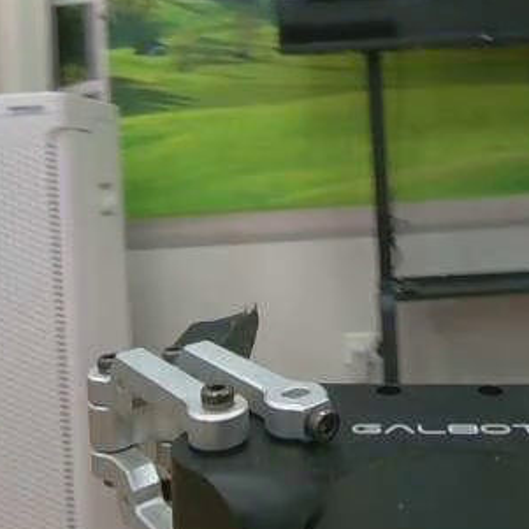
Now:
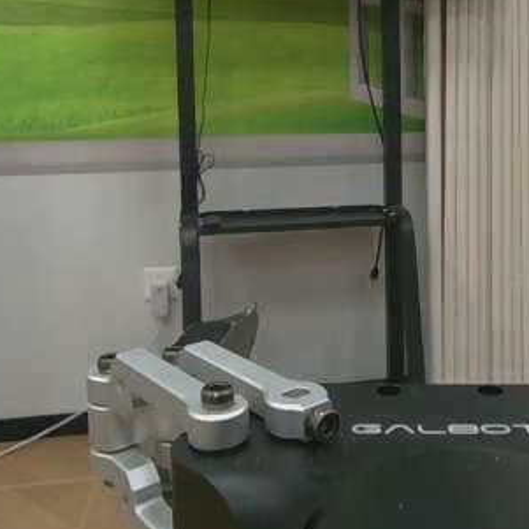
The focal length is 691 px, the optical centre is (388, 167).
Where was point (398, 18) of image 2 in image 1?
out of view
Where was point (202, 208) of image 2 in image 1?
[399, 273]
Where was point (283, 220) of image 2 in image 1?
[479, 285]
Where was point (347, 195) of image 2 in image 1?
out of view
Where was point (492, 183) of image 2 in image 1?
out of view
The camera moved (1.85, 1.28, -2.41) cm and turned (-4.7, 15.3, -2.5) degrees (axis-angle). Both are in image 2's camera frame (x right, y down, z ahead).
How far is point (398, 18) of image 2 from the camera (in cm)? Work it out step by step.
In image 1: out of view, so can't triangulate
Estimated depth ≈ 178.6 cm
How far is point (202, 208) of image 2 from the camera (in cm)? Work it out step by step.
In image 1: (399, 273)
Lens distortion: small
Corrected for the turn = (399, 273) rotated by (4.7, -15.3, 2.5) degrees = (208, 214)
Disparity in x = 208 - 202 = 6 px, too small to triangulate
Estimated depth ≈ 184.3 cm
